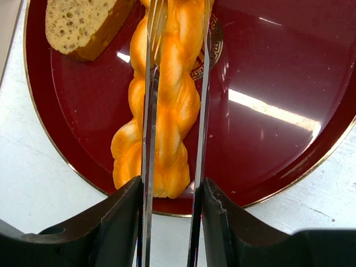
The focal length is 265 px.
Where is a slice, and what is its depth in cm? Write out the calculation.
Pixel: (85, 17)
Endpoints: (45, 25), (122, 25)
Size in pixels = 122 - 45 = 77 px
Real size ~ 7.0 cm
Distance = focal length * real size / size in pixels = 265 * 7.0 / 77 = 24.1 cm
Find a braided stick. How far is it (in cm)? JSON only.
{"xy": [172, 90], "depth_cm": 21.2}
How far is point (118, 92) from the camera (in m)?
0.254
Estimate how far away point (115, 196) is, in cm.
11.2
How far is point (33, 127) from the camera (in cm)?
28.3
